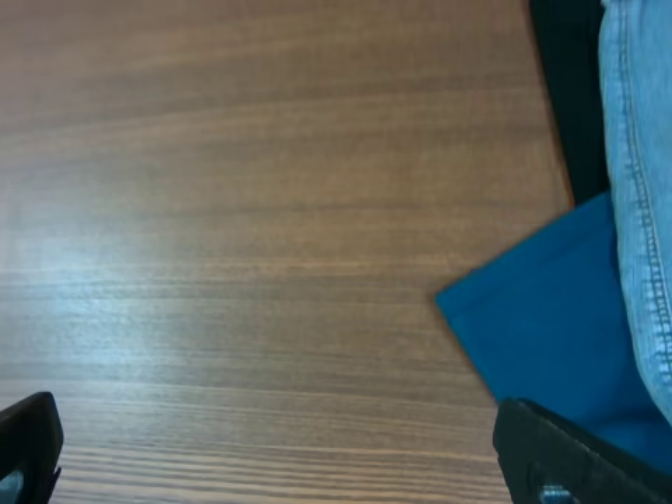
The left-right offset of the black garment at [566, 79] with respect to the end effector is 207 millimetres right.
The black garment at [566, 79] lies ahead of the gripper tips, along the gripper axis, by 290 millimetres.
In the tool frame, the black garment at [566, 79]'s up/down displacement from the approach line is 48 millimetres up.
